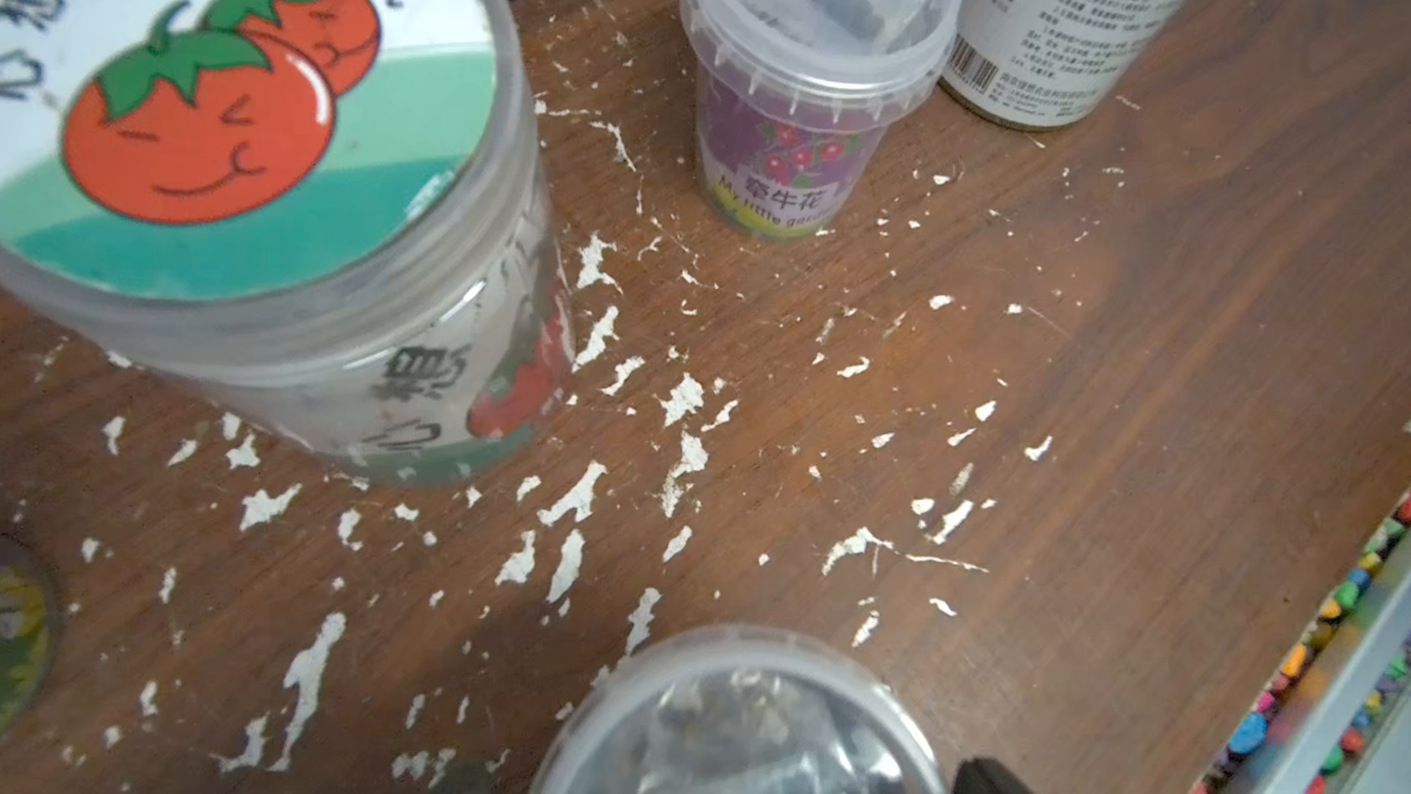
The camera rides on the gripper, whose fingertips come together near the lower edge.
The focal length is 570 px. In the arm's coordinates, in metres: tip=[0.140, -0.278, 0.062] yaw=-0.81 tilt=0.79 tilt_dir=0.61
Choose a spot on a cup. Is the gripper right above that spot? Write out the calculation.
Cup: at (823, 51)
Going straight down, the gripper lands at: (687, 744)
Gap right in the picture ≈ 0.025 m
Gap up in the picture ≈ 0.145 m
Picture right, in the arm's axes = (cos(yaw), sin(yaw)) = (cos(-0.81), sin(-0.81)) = (0.689, -0.724)
Picture up, in the arm's axes = (-sin(yaw), cos(yaw)) = (0.724, 0.689)
Move = gap right × picture right + gap up × picture up = 0.025 × (0.689, -0.724) + 0.145 × (0.724, 0.689) = (0.122, 0.082) m
Target = tip + move = (0.140, -0.278) + (0.122, 0.082) = (0.262, -0.196) m
Length of the move = √(0.122² + 0.082²) = 0.147 m
Lined up (within 0.02 m)? 0.147 ≥ 0.02, so no
